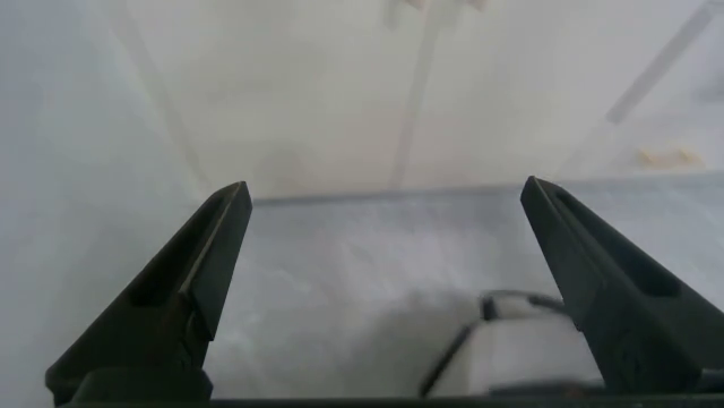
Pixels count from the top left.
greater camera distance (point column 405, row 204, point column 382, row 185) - point column 405, row 204
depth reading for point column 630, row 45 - 55 cm
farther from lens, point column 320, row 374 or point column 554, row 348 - point column 320, row 374
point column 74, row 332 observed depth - 39 cm
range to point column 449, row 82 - 58 cm
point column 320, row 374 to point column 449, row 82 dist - 59 cm
